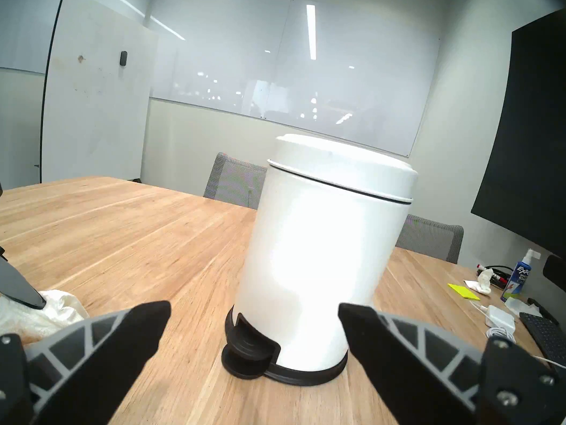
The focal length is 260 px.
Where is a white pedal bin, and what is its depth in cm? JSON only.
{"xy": [319, 258], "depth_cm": 25.0}
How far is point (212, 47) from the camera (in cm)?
248.9
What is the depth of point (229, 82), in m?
2.56
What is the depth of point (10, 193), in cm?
63.9
